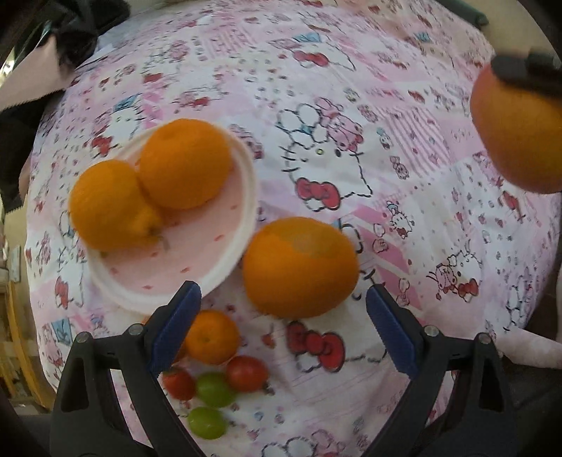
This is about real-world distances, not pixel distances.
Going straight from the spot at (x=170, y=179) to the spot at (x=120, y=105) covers 27 centimeters.
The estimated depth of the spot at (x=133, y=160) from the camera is 20 centimeters.
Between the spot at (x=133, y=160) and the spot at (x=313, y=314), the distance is 24 centimeters.
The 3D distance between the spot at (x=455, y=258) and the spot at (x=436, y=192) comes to 7 centimeters.
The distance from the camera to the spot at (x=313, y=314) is 13 centimeters.
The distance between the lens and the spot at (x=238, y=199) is 19 centimeters.
